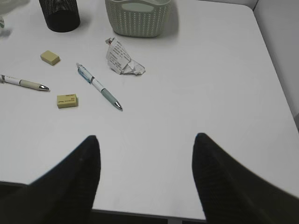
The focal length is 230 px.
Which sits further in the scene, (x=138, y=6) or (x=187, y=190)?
(x=138, y=6)

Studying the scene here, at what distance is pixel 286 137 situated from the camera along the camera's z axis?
39.5 cm

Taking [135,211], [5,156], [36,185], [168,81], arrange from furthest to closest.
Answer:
[168,81]
[5,156]
[135,211]
[36,185]

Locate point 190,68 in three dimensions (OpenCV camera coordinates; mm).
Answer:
(85, -75, 485)

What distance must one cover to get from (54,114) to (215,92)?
29.8cm

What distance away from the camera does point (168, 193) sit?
0.33 m

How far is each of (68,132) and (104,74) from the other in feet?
0.46

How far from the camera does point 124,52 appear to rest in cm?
45.1

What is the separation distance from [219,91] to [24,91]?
36.4cm

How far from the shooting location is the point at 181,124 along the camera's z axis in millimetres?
396

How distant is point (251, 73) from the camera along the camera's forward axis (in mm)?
486

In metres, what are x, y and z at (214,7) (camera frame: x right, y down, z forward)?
(0.177, -0.265, 0.634)

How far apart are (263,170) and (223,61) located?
24.4 cm

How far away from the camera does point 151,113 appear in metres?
0.41

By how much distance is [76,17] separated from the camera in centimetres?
52.9

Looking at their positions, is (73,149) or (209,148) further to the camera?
(73,149)

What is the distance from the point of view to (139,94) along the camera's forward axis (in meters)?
0.43
